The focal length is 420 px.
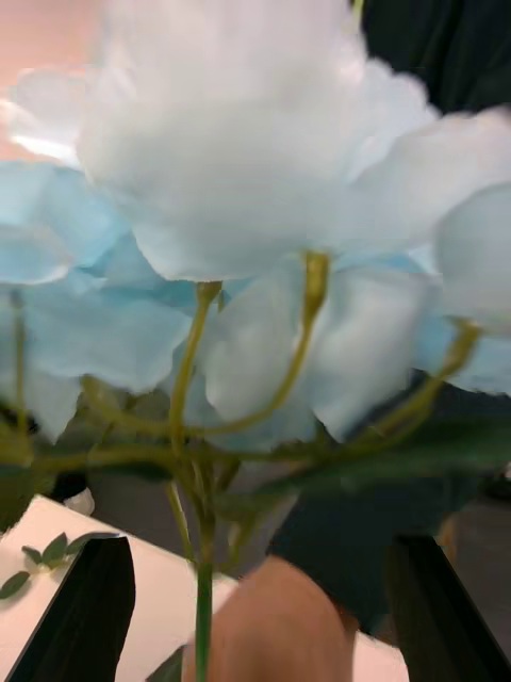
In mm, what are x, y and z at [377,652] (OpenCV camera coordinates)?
(135, 328, 438)

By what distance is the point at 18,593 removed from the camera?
1.852 feet

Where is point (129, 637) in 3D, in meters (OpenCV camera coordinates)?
(-0.143, 0.350, 0.490)

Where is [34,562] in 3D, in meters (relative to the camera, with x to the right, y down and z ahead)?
(-0.314, 0.320, 0.604)

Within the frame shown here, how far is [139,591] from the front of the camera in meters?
0.543

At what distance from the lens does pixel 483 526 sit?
1.352 meters

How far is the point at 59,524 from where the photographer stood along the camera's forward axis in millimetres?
670

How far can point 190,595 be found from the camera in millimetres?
527

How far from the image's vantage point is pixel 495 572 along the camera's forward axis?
1.209 metres

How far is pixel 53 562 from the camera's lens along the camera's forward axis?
59.5 centimetres

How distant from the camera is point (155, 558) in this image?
58.4 centimetres

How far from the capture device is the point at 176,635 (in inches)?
19.07
